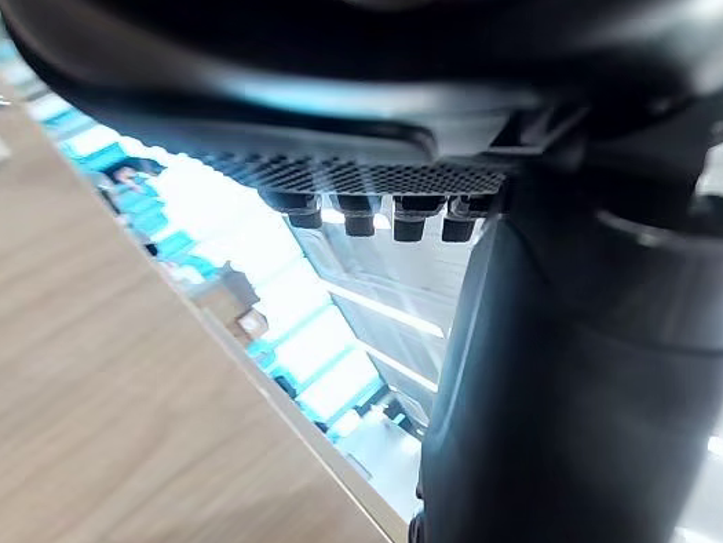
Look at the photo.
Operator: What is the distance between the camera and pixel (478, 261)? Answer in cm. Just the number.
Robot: 6.3
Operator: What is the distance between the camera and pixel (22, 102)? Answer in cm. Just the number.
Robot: 18.4
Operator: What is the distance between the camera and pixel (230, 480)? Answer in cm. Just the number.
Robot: 20.8
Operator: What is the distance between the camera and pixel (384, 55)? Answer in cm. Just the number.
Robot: 4.0
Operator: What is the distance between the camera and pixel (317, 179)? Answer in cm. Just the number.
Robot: 7.4
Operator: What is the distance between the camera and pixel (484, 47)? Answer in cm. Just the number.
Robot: 3.8
